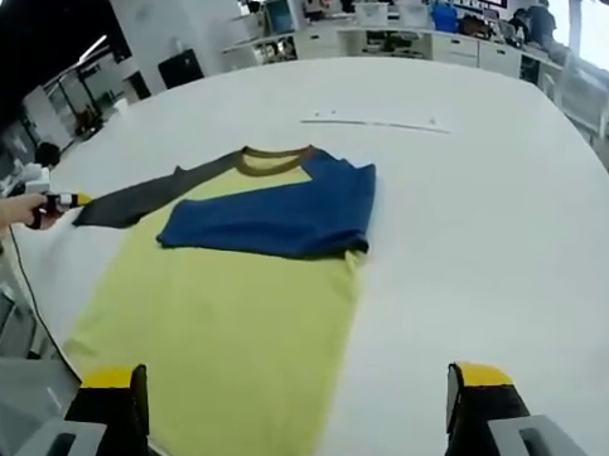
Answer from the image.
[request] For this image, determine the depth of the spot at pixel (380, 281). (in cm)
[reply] Estimated at 25.0 centimetres.
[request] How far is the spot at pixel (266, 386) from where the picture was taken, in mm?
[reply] Roughly 197 millimetres from the viewpoint.
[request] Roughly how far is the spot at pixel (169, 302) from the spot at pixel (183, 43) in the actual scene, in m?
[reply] Roughly 2.982 metres in a straight line.
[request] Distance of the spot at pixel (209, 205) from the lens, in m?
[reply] Roughly 0.374 metres from the viewpoint.
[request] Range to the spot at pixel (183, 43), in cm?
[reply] Maybe 211.5 centimetres.
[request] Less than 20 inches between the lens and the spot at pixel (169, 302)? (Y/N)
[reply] Y
